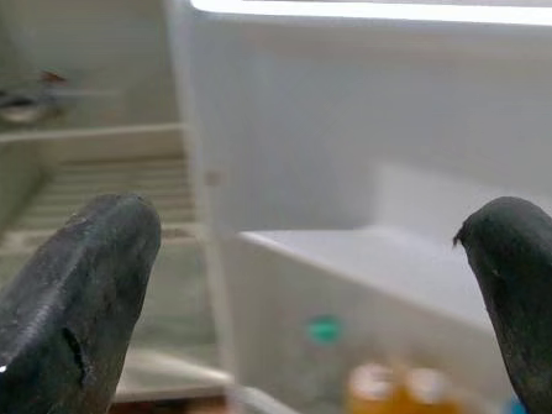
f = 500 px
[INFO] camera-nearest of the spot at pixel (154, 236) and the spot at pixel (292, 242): spot at pixel (154, 236)
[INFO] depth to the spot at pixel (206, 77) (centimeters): 38.7
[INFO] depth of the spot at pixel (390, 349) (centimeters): 48.8
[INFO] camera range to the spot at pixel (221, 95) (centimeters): 40.3
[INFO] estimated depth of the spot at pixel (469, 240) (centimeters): 9.9
